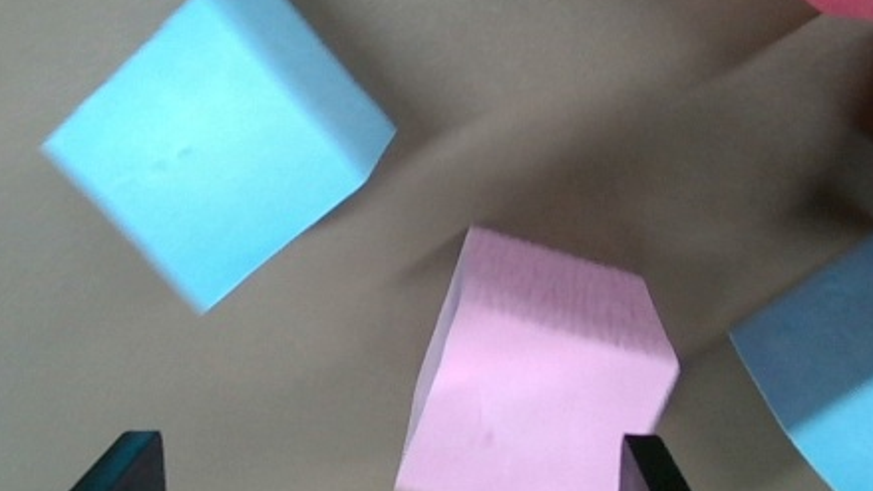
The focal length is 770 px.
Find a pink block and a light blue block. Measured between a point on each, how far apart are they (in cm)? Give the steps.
Pink block: pixel (549, 360), depth ≈ 20.2 cm
Light blue block: pixel (231, 132), depth ≈ 19.1 cm
Offset in the image plane ≈ 10.0 cm
Depth offset = 20.2 - 19.1 = 1.1 cm
Straight-line distance = √(offset in the image plane² + depth offset²) = √(10.0² + 1.1²) = 10.1 cm
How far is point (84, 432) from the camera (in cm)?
29.0
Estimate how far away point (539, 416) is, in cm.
20.7
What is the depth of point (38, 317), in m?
0.277
